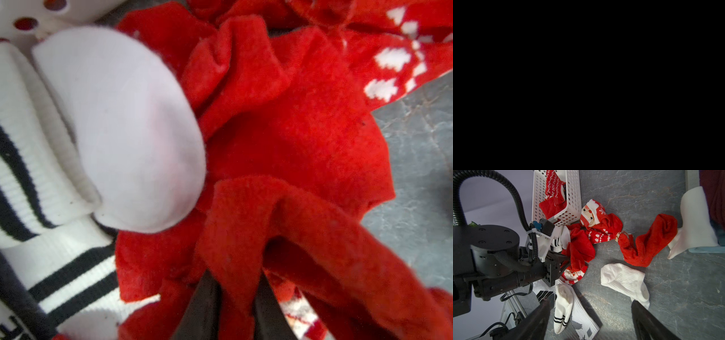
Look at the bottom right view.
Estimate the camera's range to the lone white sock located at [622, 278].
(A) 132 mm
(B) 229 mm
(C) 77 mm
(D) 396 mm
B
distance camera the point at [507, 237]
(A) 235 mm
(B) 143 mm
B
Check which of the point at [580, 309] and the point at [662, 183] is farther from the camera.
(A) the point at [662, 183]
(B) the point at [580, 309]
B
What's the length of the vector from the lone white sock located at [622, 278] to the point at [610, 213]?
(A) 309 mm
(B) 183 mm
B
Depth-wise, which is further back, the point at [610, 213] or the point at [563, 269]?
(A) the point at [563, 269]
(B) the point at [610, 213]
B
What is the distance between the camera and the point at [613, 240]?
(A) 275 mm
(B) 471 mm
A
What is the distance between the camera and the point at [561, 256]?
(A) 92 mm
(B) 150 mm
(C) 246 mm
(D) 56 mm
C
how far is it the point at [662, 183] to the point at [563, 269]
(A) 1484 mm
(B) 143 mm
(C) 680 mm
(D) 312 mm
D
